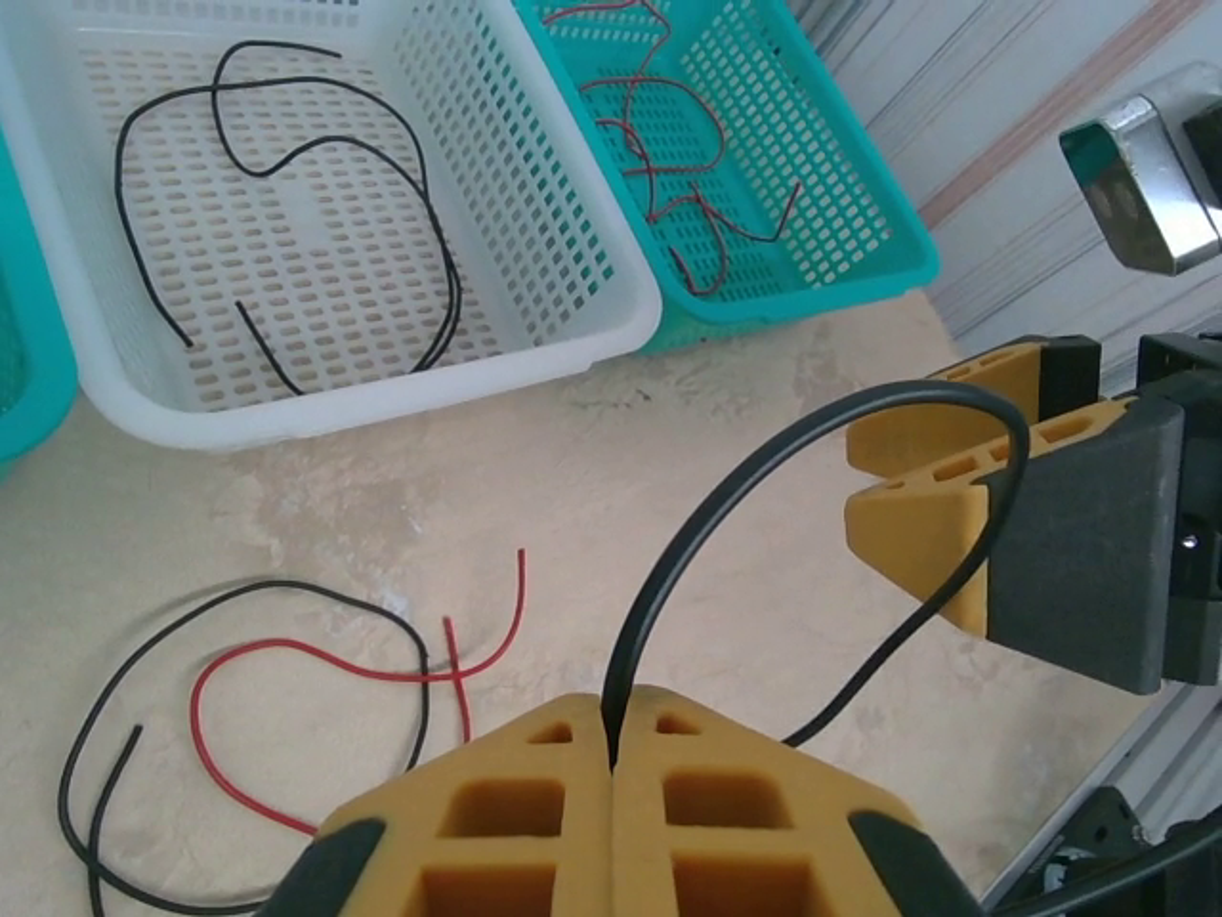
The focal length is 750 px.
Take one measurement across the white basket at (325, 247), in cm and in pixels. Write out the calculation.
Real span ≈ 26.1 cm
Opposite edges: (37, 224), (625, 224)
Span in the image = 625 − 37 = 588 px
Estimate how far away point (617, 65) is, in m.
0.633
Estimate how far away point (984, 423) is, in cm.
22.4
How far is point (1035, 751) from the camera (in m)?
0.528
